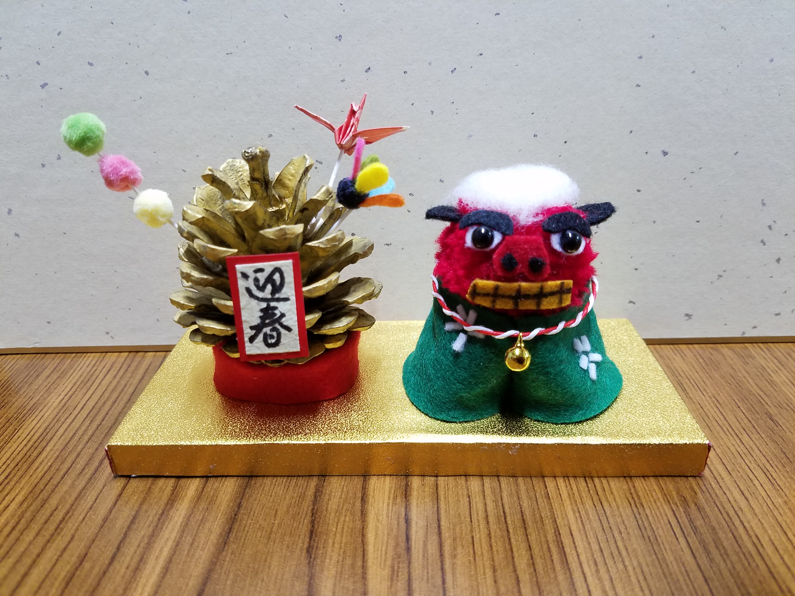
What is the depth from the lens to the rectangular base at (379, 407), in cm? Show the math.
Edges: (105, 445), (709, 441)
Physical span across the view ≈ 19.2 cm
Apparent span = √((709 - 105)² + (445 - 441)²) = 604 px
Focal length ≈ 600 px
Distance = focal length × physical span / apparent span = 600 × 19.2 / 604 = 19.1 cm
